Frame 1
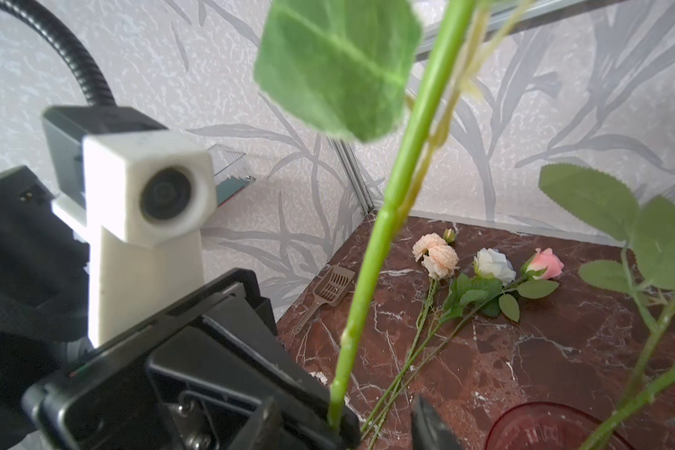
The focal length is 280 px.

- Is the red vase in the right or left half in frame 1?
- right
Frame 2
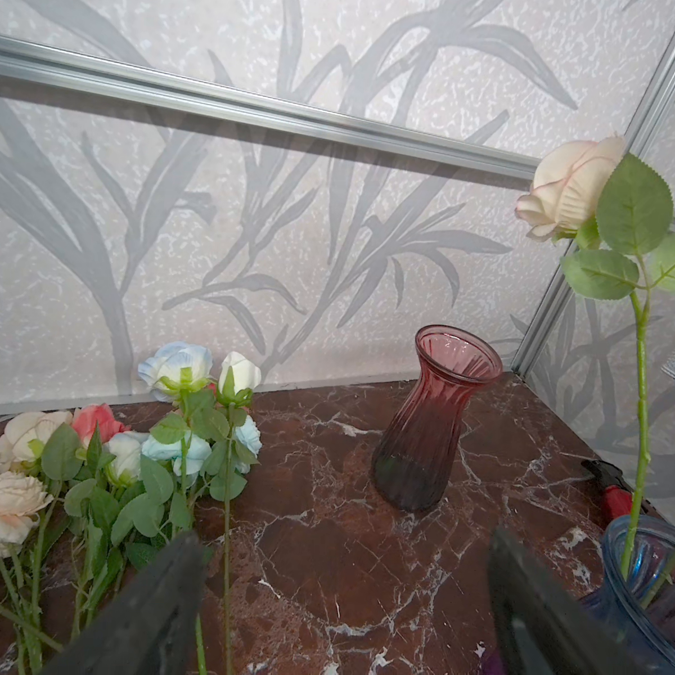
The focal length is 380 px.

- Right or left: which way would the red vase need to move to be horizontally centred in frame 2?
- left
